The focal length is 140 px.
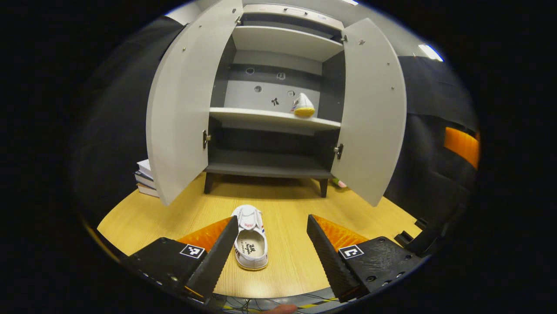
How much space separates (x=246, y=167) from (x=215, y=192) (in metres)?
0.18

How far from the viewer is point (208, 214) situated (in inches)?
14.21

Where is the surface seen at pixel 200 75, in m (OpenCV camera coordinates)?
(-0.196, -0.238, 0.256)

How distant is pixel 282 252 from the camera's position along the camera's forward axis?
259 millimetres

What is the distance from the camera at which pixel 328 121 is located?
44.1 centimetres

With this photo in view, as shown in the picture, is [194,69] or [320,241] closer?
[320,241]

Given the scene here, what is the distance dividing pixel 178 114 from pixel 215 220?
0.34 meters

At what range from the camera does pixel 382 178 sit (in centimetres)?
25.7

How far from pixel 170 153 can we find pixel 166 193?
9.1 centimetres

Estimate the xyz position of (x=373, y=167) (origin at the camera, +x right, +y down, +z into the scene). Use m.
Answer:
(0.243, 0.028, 0.292)

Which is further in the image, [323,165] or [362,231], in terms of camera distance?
[323,165]

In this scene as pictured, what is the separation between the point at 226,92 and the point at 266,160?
1.460 ft

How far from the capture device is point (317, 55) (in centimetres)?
52.3

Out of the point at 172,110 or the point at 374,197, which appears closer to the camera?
the point at 172,110

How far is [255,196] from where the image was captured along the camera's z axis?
502mm

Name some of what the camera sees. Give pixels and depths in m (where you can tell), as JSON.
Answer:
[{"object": "white shoe", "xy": [249, 237]}, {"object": "wooden floor", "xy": [287, 205], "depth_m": 0.464}, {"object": "shoe cabinet", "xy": [272, 120]}]

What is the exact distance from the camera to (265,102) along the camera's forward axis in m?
0.66

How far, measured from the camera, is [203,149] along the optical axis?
15.19 inches
